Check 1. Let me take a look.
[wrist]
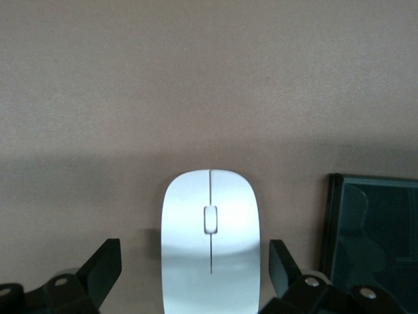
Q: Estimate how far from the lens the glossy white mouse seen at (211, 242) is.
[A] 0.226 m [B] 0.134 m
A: B
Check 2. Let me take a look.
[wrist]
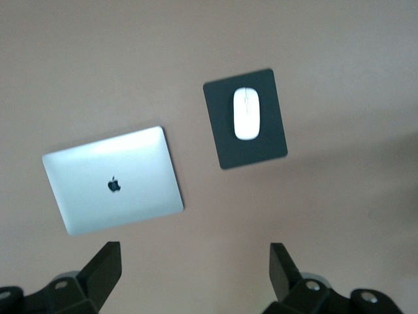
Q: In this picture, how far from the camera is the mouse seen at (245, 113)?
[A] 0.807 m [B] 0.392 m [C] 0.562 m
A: C
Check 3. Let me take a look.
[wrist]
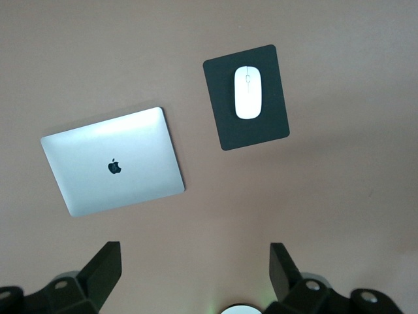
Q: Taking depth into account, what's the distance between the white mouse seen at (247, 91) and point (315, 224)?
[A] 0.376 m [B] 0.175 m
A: A
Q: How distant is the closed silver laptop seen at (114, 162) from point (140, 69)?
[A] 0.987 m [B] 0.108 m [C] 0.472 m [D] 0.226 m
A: D
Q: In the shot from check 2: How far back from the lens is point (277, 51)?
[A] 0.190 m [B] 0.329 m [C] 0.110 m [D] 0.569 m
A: D
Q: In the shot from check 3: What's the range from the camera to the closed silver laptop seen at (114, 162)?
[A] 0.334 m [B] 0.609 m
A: B
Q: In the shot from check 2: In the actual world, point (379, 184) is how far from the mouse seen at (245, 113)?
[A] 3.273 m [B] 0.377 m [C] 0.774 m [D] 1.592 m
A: B
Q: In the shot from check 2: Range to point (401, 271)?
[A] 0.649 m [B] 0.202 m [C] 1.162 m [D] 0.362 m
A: A
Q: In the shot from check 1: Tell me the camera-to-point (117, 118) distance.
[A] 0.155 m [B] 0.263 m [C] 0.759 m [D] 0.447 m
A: A
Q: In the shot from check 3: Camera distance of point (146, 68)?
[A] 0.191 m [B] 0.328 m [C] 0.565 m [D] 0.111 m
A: C
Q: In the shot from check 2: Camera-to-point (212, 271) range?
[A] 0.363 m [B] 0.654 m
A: B
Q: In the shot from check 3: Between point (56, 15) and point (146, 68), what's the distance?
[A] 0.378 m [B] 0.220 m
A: B
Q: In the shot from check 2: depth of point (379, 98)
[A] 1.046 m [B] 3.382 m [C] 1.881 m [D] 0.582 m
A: D
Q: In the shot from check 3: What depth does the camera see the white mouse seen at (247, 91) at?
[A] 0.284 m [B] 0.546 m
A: B
